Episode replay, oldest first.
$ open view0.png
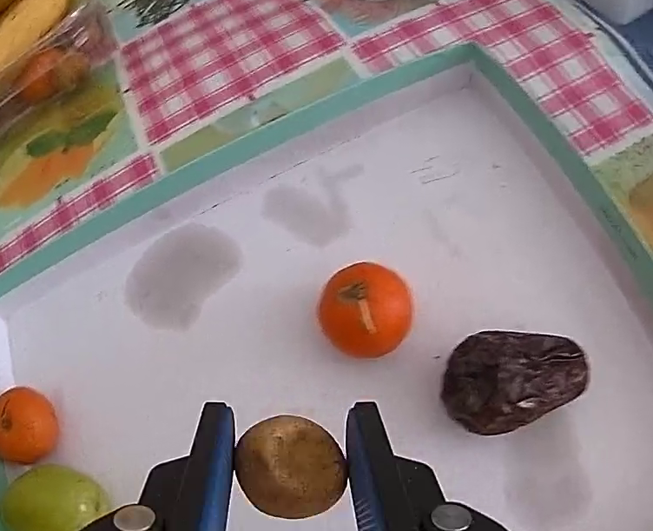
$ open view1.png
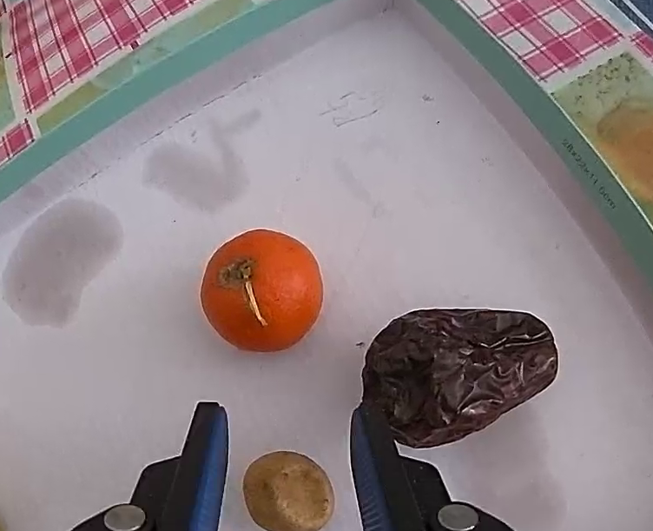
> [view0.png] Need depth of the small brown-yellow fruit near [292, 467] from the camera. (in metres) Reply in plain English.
The distance from the camera to the small brown-yellow fruit near [292, 467] comes out to 0.104 m.
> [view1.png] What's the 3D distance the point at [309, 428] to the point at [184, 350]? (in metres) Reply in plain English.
The Euclidean distance from the point at [309, 428] to the point at [184, 350] measures 0.050 m.
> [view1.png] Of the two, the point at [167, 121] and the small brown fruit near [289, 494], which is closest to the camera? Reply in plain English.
Of the point at [167, 121] and the small brown fruit near [289, 494], the camera is closer to the small brown fruit near [289, 494].
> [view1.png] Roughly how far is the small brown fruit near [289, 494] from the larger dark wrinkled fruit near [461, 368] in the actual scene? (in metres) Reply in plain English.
A string stretched from the small brown fruit near [289, 494] to the larger dark wrinkled fruit near [461, 368] would measure 0.056 m.
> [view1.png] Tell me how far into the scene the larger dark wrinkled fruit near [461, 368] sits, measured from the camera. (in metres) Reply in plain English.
Relative to the camera, the larger dark wrinkled fruit near [461, 368] sits at a depth of 0.127 m.
